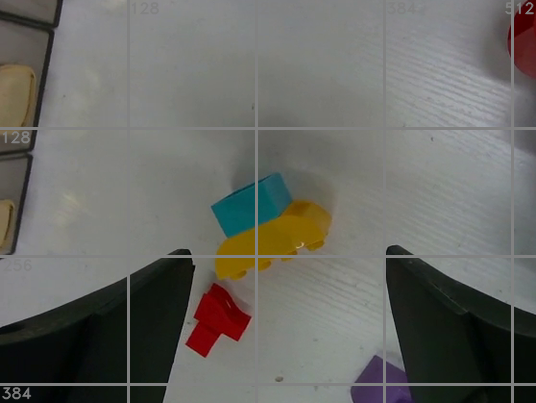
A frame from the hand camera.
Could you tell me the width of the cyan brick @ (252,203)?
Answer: about 2.0 cm
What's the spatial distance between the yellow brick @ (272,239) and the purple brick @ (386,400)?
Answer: about 11.8 cm
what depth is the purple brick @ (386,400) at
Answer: about 21.9 cm
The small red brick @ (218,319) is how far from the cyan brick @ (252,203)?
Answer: about 8.5 cm
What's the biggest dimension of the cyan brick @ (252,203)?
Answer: about 4.0 cm
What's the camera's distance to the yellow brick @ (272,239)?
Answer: about 19.2 cm
